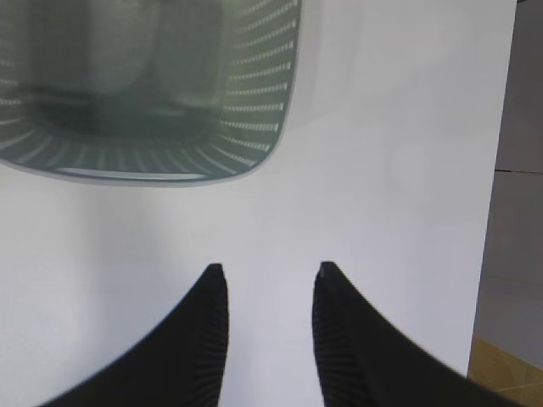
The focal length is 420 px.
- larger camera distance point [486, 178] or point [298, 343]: point [486, 178]
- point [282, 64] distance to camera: 24 cm
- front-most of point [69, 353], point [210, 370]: point [210, 370]
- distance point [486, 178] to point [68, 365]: 39 cm
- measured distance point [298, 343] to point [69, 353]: 17 cm
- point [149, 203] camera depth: 29 cm
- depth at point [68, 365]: 28 cm
